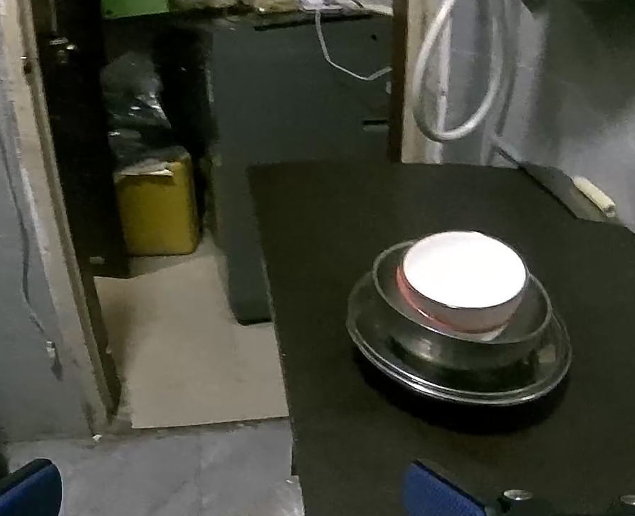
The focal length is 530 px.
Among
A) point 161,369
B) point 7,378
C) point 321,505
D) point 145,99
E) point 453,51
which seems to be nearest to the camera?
point 321,505

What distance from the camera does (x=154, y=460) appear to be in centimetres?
116.5

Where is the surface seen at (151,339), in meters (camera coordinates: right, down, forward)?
(-0.507, 0.247, 1.556)

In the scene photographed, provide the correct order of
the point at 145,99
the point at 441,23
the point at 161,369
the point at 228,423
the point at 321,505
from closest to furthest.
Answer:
the point at 321,505, the point at 441,23, the point at 228,423, the point at 161,369, the point at 145,99

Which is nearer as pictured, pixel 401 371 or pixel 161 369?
pixel 401 371

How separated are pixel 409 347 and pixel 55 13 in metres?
1.603

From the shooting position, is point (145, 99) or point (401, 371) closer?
point (401, 371)

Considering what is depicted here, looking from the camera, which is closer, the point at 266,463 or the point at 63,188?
the point at 63,188

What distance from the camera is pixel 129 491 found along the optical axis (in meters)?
1.073

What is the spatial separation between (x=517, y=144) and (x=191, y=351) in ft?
3.521

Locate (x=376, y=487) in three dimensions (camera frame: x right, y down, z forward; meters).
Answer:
(0.036, 0.128, 0.280)

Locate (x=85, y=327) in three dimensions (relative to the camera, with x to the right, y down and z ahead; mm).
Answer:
(-508, 147, 1083)

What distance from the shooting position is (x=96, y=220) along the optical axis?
1.741 meters

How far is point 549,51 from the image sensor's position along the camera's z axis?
2.497ft

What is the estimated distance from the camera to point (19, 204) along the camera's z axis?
0.896m

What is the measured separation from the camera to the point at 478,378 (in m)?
0.319

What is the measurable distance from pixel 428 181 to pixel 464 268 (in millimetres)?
357

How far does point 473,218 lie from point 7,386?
3.534 feet

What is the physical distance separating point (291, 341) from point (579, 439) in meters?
0.223

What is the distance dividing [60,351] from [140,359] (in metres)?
0.416

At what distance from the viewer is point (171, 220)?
188.1 cm

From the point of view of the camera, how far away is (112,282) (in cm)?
181.7

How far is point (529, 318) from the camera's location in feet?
1.132
